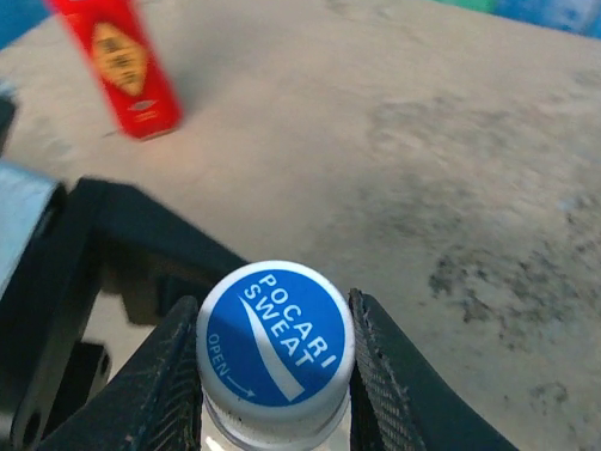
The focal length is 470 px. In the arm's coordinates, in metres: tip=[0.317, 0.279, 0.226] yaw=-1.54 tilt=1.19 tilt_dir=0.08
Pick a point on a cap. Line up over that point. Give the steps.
Cap: pixel (274, 331)
Spot straight below the gripper: (277, 320)
Offset right in the picture ~ 0.001 m
Offset up in the picture ~ -0.007 m
Picture right, in the arm's axes = (cos(yaw), sin(yaw)) = (cos(-1.54), sin(-1.54)) = (0.031, -1.000)
Picture up, in the arm's axes = (-sin(yaw), cos(yaw)) = (1.000, 0.031)
Move = offset right * picture right + offset up * picture up = 0.001 * (0.031, -1.000) + (-0.007) * (1.000, 0.031) = (-0.007, -0.001) m
Goal = tip + move = (0.317, 0.279) + (-0.007, -0.001) = (0.310, 0.278) m
Distance to move = sqrt((-0.007)**2 + (-0.001)**2) = 0.007 m
Already lined up (within 0.02 m)? 0.007 < 0.02, so yes
